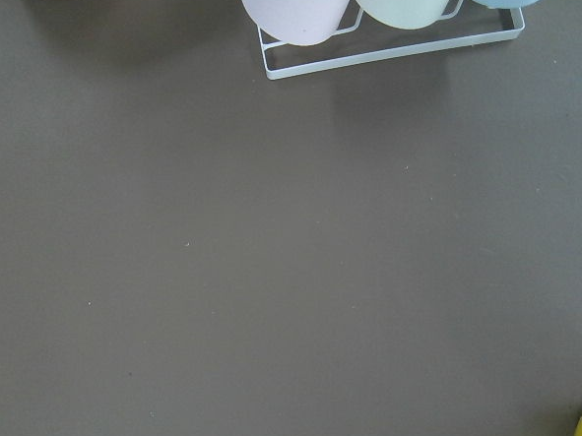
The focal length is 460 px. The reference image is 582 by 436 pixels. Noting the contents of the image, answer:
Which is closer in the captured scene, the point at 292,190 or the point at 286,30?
the point at 286,30

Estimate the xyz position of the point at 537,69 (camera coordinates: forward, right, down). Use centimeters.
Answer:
(40.6, 21.6, -13.1)

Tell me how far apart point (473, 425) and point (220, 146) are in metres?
0.308

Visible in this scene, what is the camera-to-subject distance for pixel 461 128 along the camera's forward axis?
39.9cm

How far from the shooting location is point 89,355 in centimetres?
37.4

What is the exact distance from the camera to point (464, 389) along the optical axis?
0.364m

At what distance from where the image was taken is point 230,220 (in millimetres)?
390

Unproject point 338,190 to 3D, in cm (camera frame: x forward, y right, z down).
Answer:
(39.2, 4.0, -2.4)

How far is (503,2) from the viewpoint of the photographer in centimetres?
31.9

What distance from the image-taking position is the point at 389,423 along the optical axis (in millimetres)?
361

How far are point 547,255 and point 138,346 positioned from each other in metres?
0.345

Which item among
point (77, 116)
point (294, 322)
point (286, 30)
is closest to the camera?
point (286, 30)

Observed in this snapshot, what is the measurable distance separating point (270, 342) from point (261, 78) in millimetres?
230

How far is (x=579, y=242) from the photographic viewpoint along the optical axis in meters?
0.381

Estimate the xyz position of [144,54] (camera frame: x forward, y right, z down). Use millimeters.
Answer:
(417, -134, -149)

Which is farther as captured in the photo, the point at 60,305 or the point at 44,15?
the point at 44,15

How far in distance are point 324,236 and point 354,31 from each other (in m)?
0.188

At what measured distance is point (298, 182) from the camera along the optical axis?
15.51 inches

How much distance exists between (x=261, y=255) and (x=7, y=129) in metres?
0.257

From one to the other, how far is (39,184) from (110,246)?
0.283ft

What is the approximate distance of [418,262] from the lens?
0.381 meters

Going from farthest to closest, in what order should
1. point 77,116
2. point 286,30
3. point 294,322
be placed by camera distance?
point 77,116
point 294,322
point 286,30

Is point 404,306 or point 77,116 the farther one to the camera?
point 77,116
